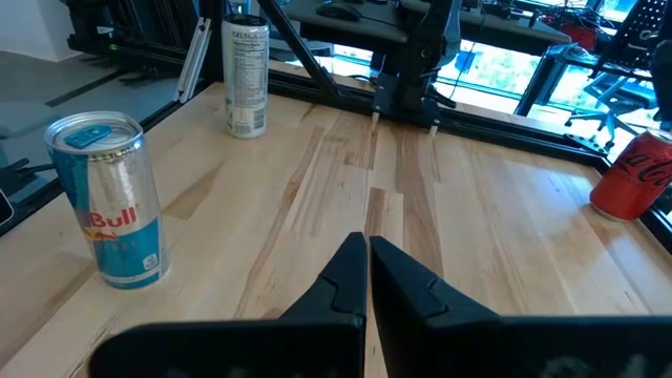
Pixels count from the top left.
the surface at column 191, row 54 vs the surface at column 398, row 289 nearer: The surface at column 398, row 289
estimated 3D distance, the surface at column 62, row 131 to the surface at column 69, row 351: 151 mm
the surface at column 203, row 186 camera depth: 396 mm
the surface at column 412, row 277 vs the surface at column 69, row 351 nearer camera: The surface at column 412, row 277
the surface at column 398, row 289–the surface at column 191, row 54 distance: 604 mm
